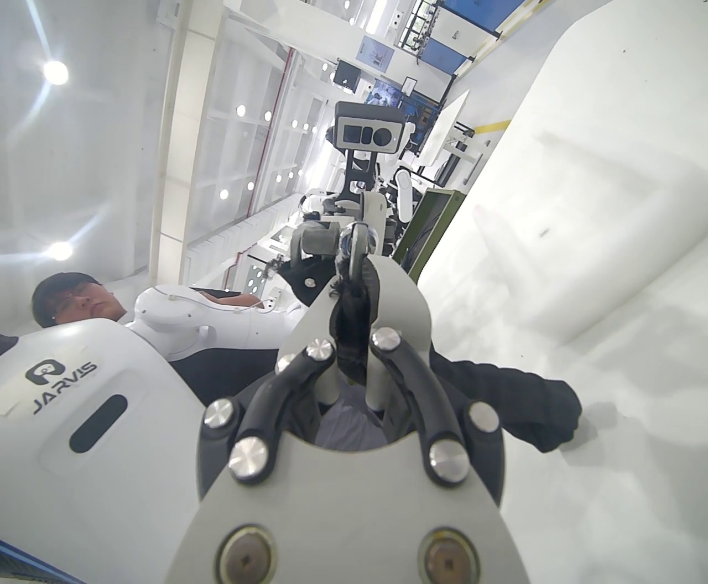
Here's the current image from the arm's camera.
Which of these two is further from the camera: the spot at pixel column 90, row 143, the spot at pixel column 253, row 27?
spot at pixel column 253, row 27
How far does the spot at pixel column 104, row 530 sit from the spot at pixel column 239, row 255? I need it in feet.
19.1
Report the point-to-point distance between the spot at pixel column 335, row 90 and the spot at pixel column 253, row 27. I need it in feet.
6.7
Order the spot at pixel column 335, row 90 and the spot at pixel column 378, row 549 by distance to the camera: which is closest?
spot at pixel column 378, row 549
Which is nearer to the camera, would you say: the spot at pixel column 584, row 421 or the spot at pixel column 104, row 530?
spot at pixel column 584, row 421
